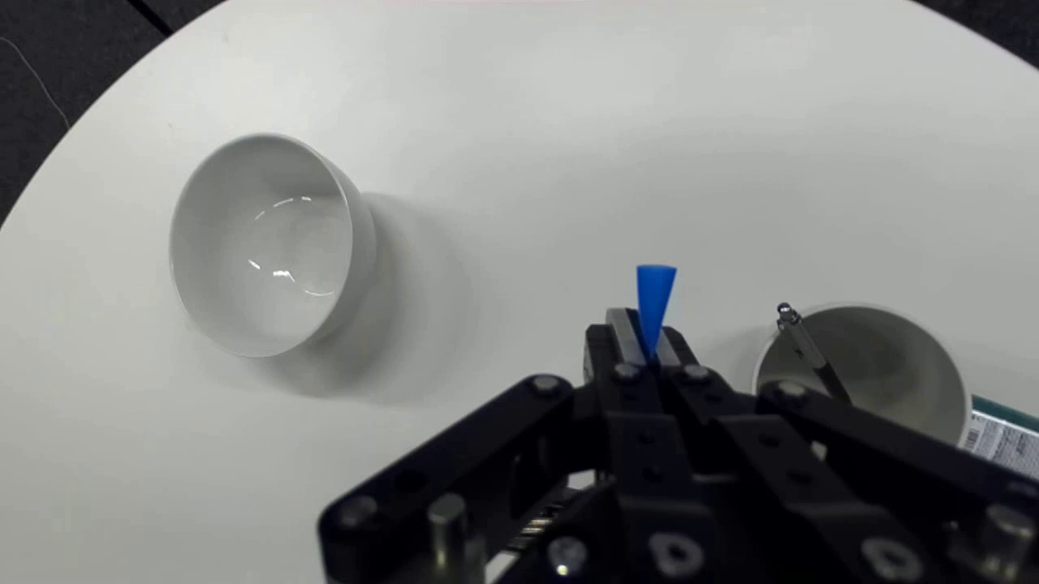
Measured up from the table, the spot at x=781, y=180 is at 0.0in.
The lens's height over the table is 15.5in.
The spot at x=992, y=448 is 1.2in above the table.
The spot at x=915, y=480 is 10.9in above the table.
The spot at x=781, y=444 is 11.3in above the table.
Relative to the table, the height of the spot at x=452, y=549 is 12.3in.
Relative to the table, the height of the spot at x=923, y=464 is 10.9in.
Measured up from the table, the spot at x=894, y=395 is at 1.1in.
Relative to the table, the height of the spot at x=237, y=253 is 1.7in.
